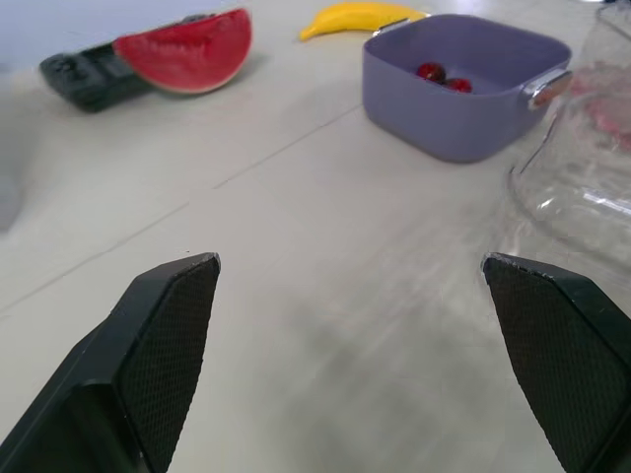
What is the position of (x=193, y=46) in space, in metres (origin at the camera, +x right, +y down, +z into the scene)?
(-0.124, -0.192, 0.390)

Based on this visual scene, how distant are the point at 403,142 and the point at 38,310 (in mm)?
286

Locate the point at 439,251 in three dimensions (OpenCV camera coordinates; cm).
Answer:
(7.7, 1.0, 24.1)

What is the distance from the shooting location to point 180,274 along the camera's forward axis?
7.9 centimetres

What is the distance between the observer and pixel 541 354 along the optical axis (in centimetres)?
7.7

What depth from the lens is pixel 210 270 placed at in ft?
0.30

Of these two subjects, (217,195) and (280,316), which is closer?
(280,316)

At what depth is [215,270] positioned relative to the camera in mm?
96

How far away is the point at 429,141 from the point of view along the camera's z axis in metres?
0.31

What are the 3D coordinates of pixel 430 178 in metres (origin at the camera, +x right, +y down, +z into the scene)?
(0.086, -0.043, 0.293)

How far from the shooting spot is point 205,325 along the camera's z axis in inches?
3.43

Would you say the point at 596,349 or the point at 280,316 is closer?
the point at 596,349

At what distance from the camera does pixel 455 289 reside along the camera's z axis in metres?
0.22

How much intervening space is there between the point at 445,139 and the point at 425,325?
0.517 ft

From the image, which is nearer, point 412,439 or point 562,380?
point 562,380

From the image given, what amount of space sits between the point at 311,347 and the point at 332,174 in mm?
147

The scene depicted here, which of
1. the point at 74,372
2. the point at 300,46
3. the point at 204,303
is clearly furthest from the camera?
the point at 300,46

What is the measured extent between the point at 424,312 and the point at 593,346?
153mm

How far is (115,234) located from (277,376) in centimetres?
15.7

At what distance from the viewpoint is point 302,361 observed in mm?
195

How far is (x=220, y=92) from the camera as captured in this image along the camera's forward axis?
0.41 metres

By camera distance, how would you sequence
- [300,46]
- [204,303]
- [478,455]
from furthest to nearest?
[300,46] > [478,455] > [204,303]

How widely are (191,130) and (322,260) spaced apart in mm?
201
